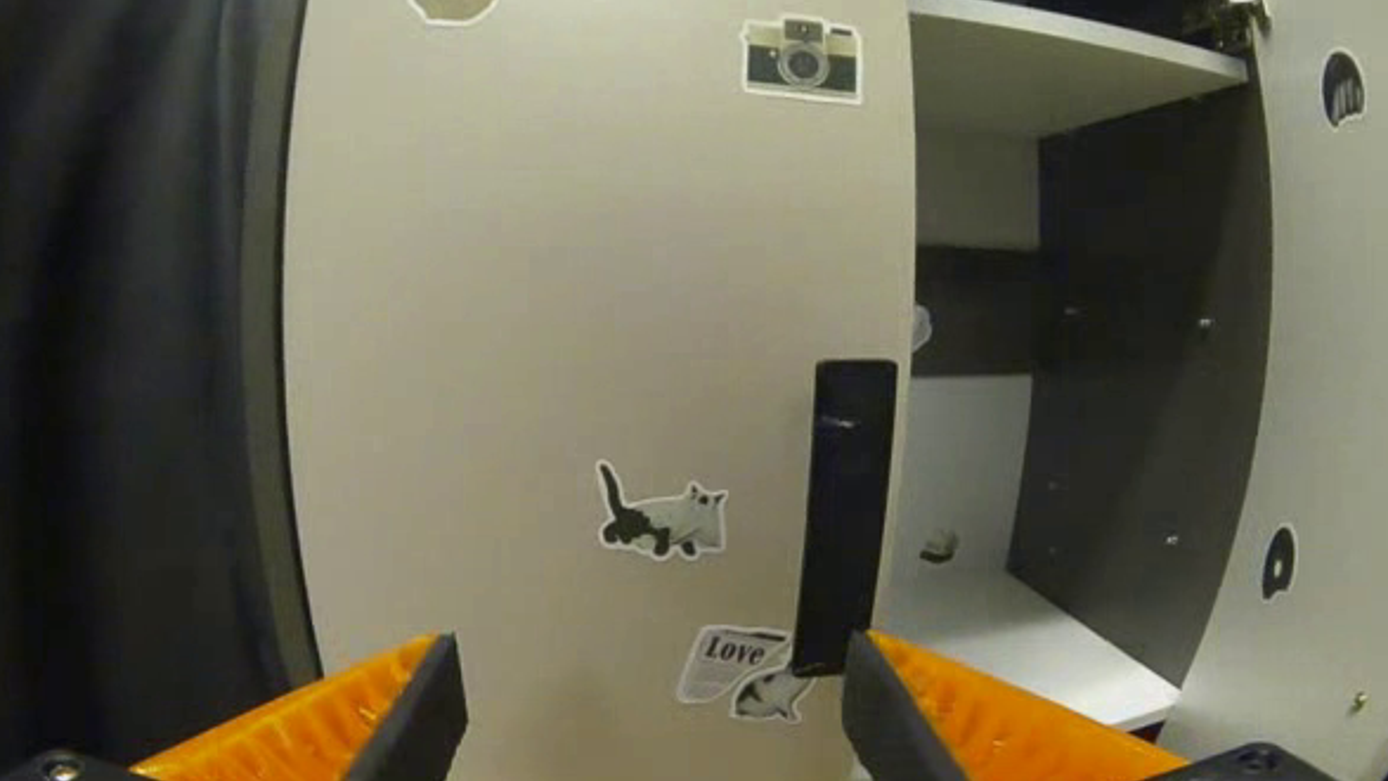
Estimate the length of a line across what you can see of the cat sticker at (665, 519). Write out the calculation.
Physical size ≈ 5.0 cm
Edges: (602, 506), (725, 532)
Size in the image = √((725 - 602)² + (532 - 506)²) = 126 px
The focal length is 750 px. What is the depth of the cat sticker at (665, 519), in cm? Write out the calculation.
Distance from the camera = focal length × physical size / size in the image = 750 × 5.0 / 126 = 29.8 cm
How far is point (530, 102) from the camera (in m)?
0.269
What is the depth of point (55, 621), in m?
0.605
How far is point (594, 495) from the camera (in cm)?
28.1
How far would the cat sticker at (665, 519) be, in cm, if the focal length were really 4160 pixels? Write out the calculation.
Distance from the camera = focal length × physical size / size in the image = 4160 × 5.0 / 126 = 165.1 cm
